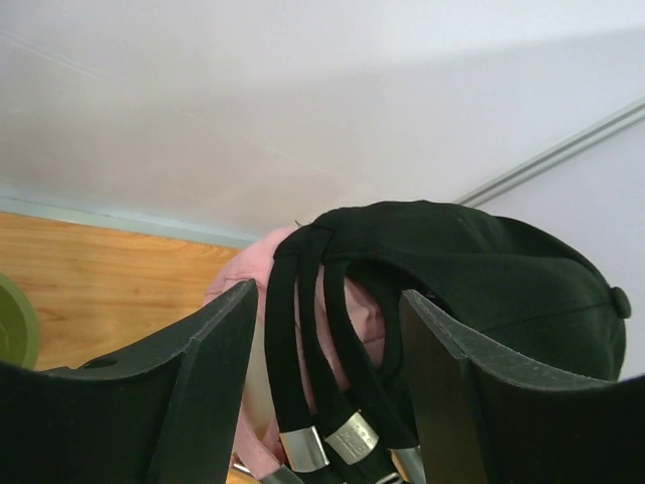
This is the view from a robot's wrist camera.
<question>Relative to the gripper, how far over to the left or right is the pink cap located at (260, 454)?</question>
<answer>3 cm to the left</answer>
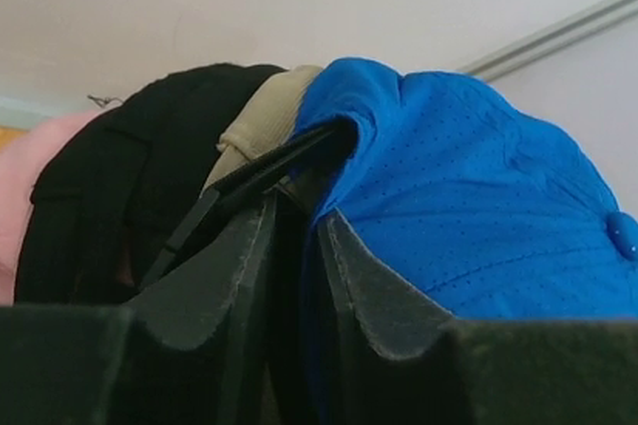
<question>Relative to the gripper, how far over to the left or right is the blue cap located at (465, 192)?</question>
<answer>4 cm to the right</answer>
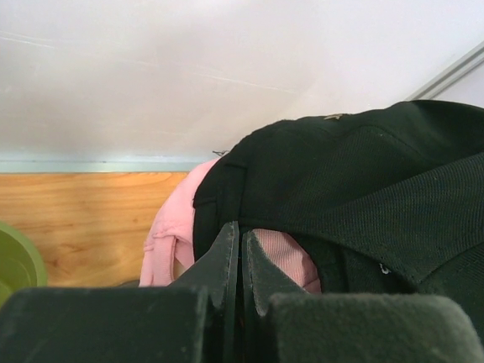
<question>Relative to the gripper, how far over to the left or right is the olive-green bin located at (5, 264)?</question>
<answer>28 cm to the left</answer>
